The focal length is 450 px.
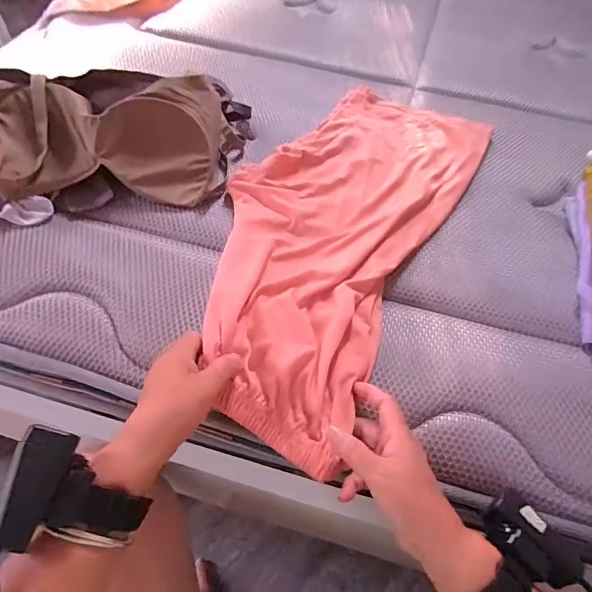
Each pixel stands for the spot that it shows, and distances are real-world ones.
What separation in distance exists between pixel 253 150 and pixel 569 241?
42.6cm

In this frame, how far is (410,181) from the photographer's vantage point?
58.0 cm

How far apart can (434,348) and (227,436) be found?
0.732 feet

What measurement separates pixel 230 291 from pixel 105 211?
0.222 m

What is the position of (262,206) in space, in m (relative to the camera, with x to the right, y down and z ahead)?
(-0.039, -0.106, 0.538)

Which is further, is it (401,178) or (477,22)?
(477,22)

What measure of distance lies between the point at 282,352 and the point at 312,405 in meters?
0.057

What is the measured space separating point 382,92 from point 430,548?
0.643 meters

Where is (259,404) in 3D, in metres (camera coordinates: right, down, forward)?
(-0.032, 0.096, 0.396)

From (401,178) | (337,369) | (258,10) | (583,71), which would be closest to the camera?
(337,369)

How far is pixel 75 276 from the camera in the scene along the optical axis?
1.700 ft

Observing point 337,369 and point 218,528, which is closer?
point 337,369

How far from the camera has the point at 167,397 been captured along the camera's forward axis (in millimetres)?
342

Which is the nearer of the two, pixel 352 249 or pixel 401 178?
pixel 352 249

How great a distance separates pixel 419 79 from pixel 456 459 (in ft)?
2.051

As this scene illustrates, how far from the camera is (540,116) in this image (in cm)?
69.0

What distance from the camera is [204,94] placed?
575 mm

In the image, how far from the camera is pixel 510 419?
41.2 centimetres

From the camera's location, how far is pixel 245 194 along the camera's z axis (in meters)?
0.547

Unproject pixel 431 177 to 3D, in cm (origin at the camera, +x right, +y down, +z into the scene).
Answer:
(17.7, -15.4, 58.1)

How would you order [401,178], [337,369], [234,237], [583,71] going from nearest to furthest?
[337,369] < [234,237] < [401,178] < [583,71]

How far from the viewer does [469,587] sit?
11.82 inches

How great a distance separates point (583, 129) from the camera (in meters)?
0.651
